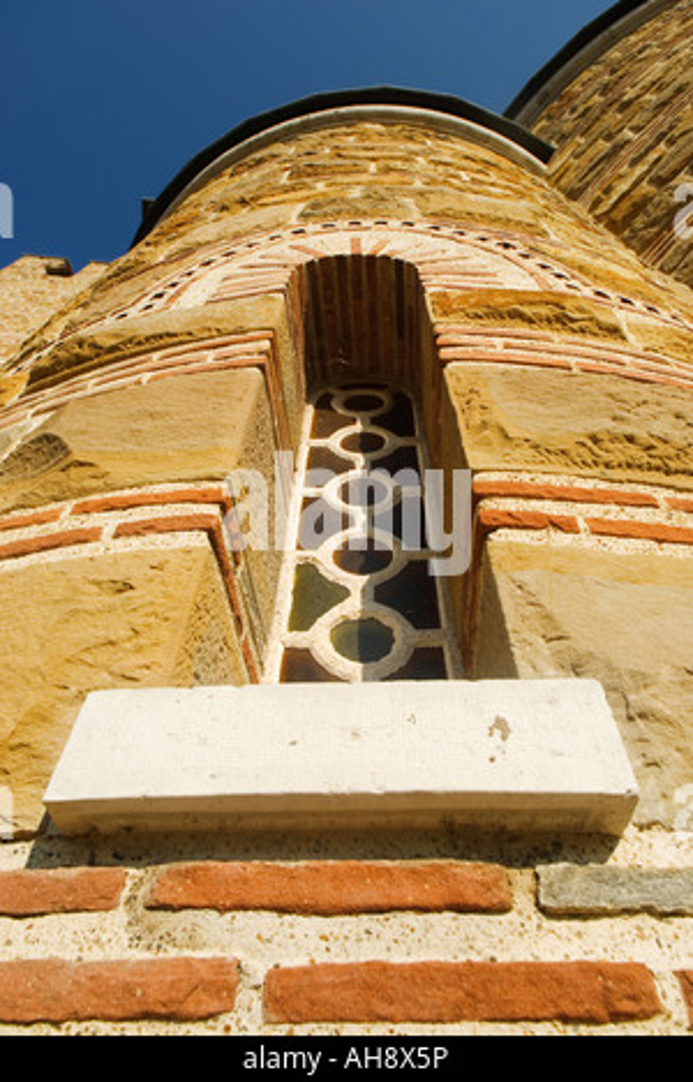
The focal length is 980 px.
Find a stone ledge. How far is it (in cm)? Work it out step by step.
Position in the image: (345, 759)
Edges: (58, 764), (627, 759)
Span in the image = sqrt((627 - 58)**2 + (764 - 759)**2) = 569 px
Actual span ~ 40.6 cm
Distance from the camera = focal length * actual span / span in the image = 980 * 40.6 / 569 = 69.9 cm
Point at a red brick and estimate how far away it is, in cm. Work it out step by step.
Position in the image: (460, 990)
Edges: (266, 995), (654, 990)
Span in the image = sqrt((654 - 266)**2 + (995 - 990)**2) = 388 px
Actual span ~ 24.5 cm
Distance from the camera = focal length * actual span / span in the image = 980 * 24.5 / 388 = 61.9 cm
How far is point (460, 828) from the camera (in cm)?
69.9
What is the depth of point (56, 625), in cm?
92.3
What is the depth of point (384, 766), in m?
0.69
